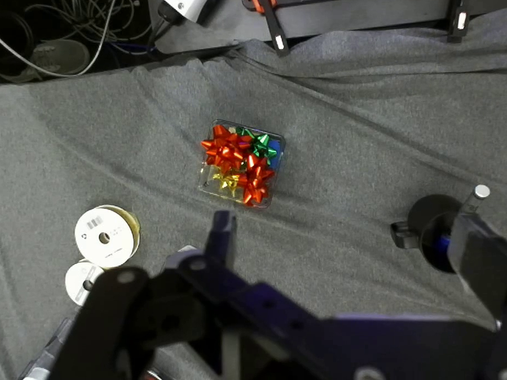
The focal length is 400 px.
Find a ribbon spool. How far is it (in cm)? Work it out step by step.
Position in the image: (106, 226)
Edge pixels: (78, 221), (136, 250)
Size in the image = sqrt((136 - 78)^2 + (250 - 221)^2) = 65 px
True size ≈ 11.1 cm
Distance from the camera = focal length * true size / size in the image = 400 * 11.1 / 65 = 68.3 cm
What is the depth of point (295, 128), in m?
0.61
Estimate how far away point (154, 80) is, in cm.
63.6
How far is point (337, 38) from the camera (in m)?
0.55
